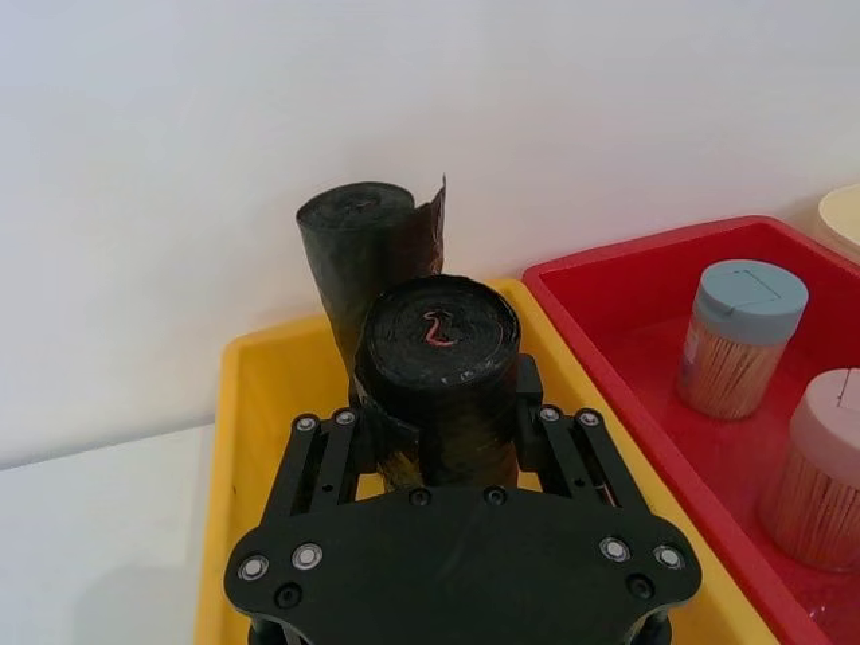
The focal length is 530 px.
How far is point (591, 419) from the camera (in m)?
0.153
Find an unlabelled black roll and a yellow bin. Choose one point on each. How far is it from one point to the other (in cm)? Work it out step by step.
Unlabelled black roll: pixel (437, 355), depth: about 14.9 cm
Yellow bin: pixel (282, 370), depth: about 32.3 cm
Offset across the image: about 9.3 cm
Depth offset = 32.3 - 14.9 = 17.4 cm
Straight-line distance = sqrt(offset across the image^2 + depth offset^2) = sqrt(9.3^2 + 17.4^2) = 19.7 cm
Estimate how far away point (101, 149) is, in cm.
25.2
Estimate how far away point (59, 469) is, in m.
0.338
